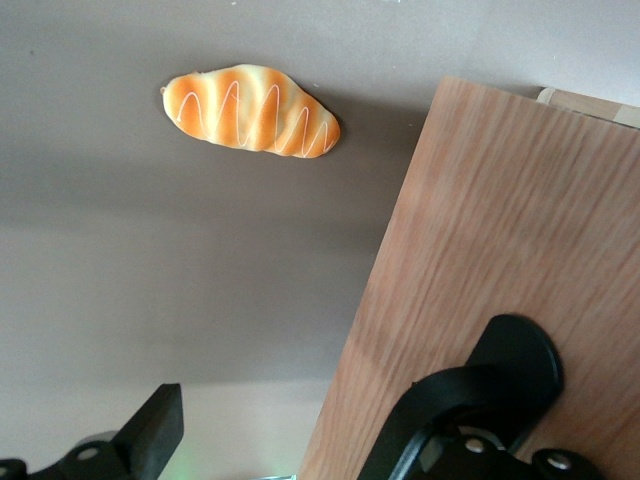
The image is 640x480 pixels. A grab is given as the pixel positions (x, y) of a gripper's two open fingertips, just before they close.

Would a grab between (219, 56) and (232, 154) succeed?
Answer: Yes

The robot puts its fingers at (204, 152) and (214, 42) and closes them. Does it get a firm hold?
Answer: Yes

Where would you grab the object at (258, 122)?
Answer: [[250, 158], [268, 50]]

